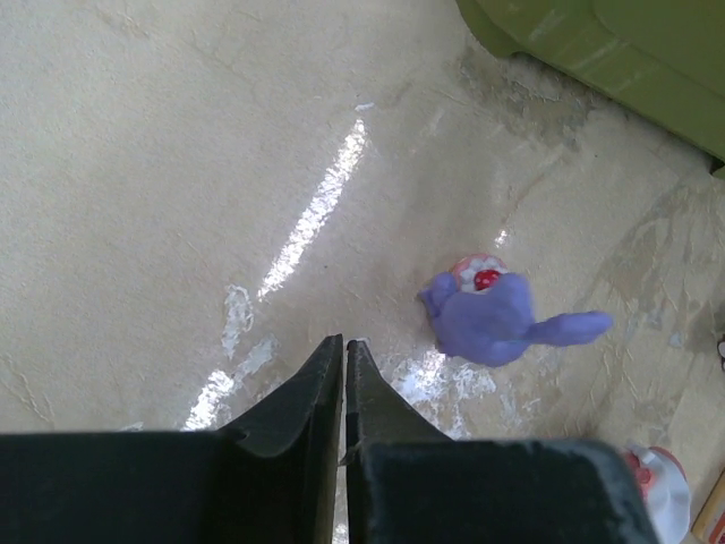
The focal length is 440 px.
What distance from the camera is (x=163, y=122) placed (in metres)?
0.202

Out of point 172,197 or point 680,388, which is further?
point 680,388

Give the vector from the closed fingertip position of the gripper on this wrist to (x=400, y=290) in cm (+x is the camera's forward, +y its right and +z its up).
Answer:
(6.4, 2.3, 1.7)

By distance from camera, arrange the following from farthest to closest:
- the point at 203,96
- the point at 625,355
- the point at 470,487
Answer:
1. the point at 625,355
2. the point at 203,96
3. the point at 470,487

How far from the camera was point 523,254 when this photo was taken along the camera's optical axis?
222 mm

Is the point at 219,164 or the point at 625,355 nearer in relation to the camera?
the point at 219,164

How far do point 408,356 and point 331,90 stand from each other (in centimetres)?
13.3

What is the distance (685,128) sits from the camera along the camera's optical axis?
0.203 meters

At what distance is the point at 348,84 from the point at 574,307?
6.26 inches

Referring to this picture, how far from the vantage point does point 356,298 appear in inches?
8.24

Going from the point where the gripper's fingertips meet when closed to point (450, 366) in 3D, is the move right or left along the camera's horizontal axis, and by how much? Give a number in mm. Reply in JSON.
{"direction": "right", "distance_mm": 47}

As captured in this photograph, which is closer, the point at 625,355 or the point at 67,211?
the point at 67,211

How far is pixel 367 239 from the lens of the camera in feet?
0.694

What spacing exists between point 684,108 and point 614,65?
39 millimetres

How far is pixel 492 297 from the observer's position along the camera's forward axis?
149 mm

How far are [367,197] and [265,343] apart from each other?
0.084 m

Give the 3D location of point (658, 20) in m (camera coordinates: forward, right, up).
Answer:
(0.153, 0.101, 0.089)

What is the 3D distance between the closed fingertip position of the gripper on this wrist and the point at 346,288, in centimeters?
6.4

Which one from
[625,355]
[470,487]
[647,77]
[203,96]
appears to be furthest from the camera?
[625,355]

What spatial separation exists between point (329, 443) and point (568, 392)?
159 mm

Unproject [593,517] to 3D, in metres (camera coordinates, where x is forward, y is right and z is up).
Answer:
(0.030, 0.015, -0.017)

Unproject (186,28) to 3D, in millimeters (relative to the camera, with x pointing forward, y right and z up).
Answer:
(205, -86, 116)

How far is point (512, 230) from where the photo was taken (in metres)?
0.222

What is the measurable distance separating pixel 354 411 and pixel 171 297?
14.3cm

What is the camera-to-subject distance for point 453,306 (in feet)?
0.572

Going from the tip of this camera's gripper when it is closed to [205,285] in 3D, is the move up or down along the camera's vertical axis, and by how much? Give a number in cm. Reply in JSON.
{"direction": "up", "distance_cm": 2.0}

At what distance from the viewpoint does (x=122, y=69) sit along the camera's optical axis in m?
0.200
